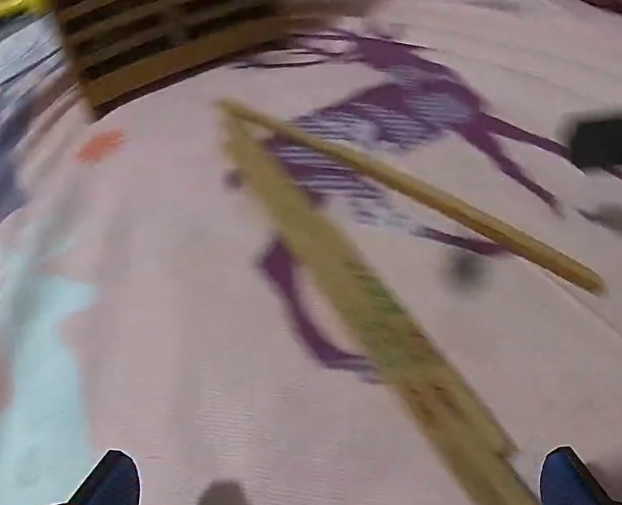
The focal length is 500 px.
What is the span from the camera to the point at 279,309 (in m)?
0.17

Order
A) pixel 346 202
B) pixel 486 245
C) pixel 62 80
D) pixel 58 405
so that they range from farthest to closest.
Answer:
1. pixel 62 80
2. pixel 346 202
3. pixel 486 245
4. pixel 58 405

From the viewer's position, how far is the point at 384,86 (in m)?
0.26

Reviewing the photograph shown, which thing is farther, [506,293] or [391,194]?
[391,194]

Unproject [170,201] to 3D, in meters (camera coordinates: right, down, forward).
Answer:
(-0.062, -0.023, 0.215)

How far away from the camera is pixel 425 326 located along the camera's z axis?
15.7 centimetres

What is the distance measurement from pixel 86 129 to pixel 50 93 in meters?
0.08

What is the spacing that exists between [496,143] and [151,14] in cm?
20.7

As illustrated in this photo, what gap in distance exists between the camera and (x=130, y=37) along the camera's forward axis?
268 mm

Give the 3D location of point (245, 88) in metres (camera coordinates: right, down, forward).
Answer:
(-0.038, -0.096, 0.278)

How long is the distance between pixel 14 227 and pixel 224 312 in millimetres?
134

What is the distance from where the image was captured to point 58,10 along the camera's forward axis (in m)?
0.24

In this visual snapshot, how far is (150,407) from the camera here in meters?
0.15

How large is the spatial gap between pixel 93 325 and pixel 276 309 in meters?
0.07

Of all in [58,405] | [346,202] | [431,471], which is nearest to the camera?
[431,471]

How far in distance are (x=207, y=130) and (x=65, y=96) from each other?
0.14 metres

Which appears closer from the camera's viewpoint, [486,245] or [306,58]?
[486,245]

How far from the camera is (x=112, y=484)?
93 mm

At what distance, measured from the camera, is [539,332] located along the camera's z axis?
0.491 feet

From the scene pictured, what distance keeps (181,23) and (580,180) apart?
0.24m

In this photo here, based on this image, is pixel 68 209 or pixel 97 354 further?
pixel 68 209

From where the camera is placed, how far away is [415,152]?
0.22 m

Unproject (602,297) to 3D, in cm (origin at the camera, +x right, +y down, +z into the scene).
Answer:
(10.2, 1.3, 15.5)
